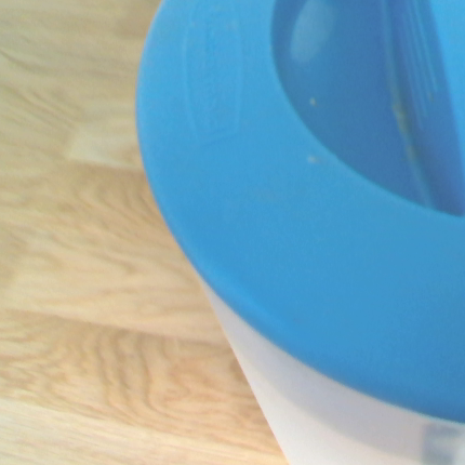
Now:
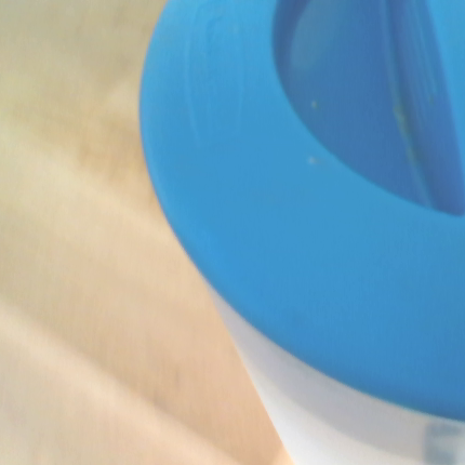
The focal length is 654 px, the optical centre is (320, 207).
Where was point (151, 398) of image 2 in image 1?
out of view
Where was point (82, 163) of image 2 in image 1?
[7, 371]
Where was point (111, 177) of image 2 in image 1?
[50, 377]
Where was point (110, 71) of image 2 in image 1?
[9, 238]
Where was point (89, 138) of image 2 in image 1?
[6, 335]
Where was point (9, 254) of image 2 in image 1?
out of view
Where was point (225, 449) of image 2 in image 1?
out of view
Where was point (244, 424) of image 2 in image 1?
out of view
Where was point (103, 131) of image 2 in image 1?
[22, 319]
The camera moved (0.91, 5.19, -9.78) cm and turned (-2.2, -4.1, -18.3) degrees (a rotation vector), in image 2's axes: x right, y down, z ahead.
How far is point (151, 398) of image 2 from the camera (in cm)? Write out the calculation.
Match in image 1: out of view, so can't triangulate
Estimated depth ≈ 39.5 cm
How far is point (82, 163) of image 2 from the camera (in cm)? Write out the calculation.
Match in image 1: (7, 371)
Lens distortion: too large to triangulate
Estimated depth ≈ 46.5 cm
